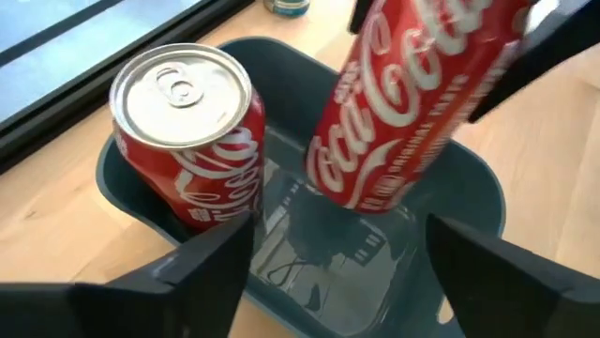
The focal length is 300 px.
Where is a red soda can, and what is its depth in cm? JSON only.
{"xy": [434, 48], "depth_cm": 10.9}
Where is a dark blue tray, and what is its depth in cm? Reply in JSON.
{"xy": [342, 282], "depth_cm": 21.8}
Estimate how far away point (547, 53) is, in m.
0.115
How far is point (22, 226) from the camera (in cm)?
20.7
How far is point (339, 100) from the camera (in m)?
0.150
